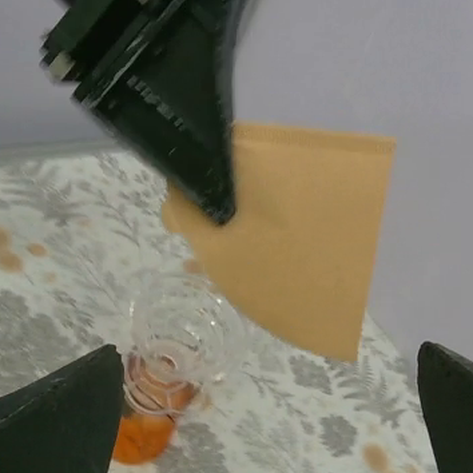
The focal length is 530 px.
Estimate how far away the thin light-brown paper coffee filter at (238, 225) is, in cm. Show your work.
True size ≈ 10.7 cm
Opposite edges: (163, 212), (375, 250)
Size in pixels = √((375 - 163)² + (250 - 212)²) = 215 px
Distance = focal length · true size / size in pixels = 530 · 10.7 / 215 = 26.4 cm
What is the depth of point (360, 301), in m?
0.27
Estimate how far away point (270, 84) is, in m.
0.88
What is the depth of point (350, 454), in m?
0.68
